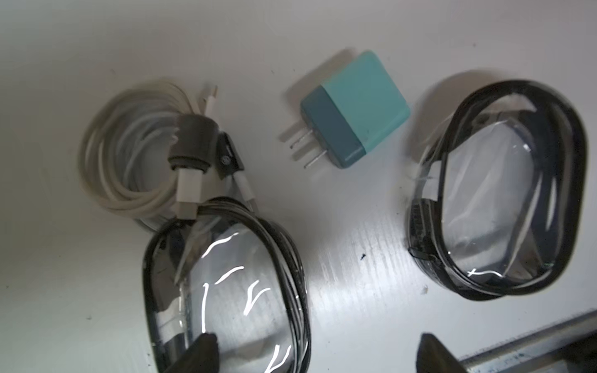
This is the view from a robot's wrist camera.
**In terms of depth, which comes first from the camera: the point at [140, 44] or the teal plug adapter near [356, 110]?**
The teal plug adapter near [356, 110]

